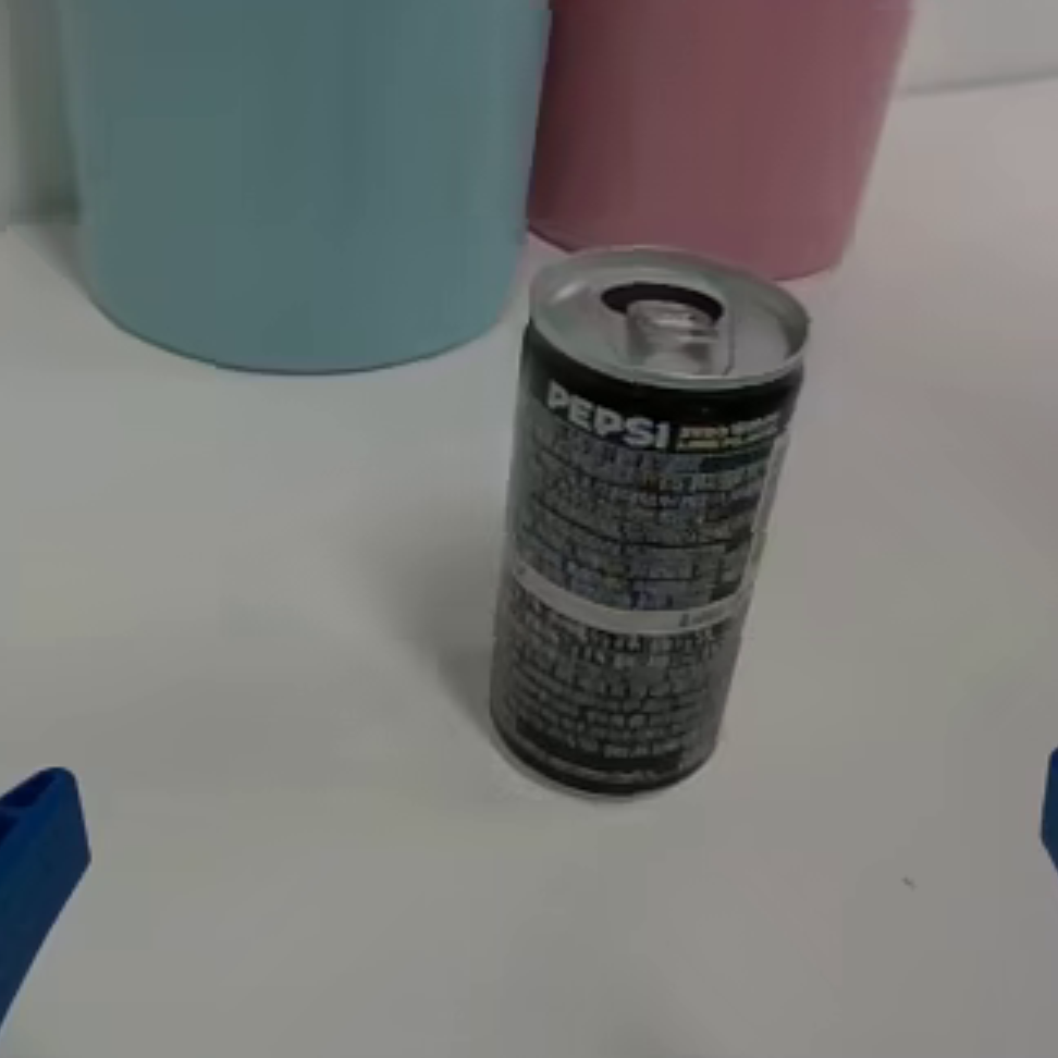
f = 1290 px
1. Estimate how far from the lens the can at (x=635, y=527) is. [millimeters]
233
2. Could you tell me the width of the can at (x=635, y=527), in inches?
2.0
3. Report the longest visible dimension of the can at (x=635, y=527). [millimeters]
112
